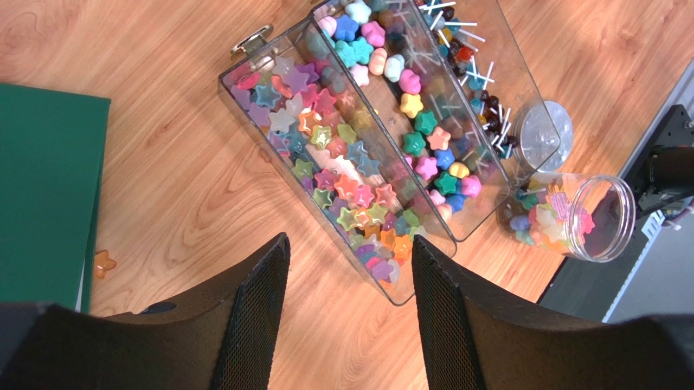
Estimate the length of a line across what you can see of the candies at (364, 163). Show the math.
Physical span ≈ 3.6 cm
Edge pixels: (350, 144), (374, 175)
Span in the image = √((374 - 350)² + (175 - 144)²) = 39 px
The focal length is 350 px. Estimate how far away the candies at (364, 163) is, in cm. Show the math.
Distance = focal length · physical span / span in the image = 350 · 3.6 / 39 = 32.3 cm
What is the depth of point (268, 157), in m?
0.304
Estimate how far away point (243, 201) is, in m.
0.301
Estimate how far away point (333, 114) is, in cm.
31.7
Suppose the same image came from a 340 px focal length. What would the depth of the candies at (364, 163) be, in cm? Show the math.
Distance = focal length · physical span / span in the image = 340 · 3.6 / 39 = 31.4 cm
